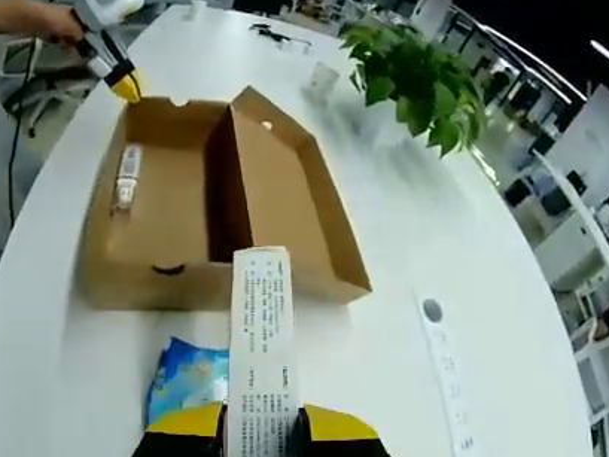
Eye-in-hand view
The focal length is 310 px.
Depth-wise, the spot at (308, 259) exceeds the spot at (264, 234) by 58 millimetres.
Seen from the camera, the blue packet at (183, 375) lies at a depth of 230 millimetres.
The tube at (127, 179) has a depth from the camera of 347 millimetres.
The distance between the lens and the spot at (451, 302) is 481 millimetres.
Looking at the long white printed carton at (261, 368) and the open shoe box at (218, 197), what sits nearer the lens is the long white printed carton.
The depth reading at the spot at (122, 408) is 214 millimetres.
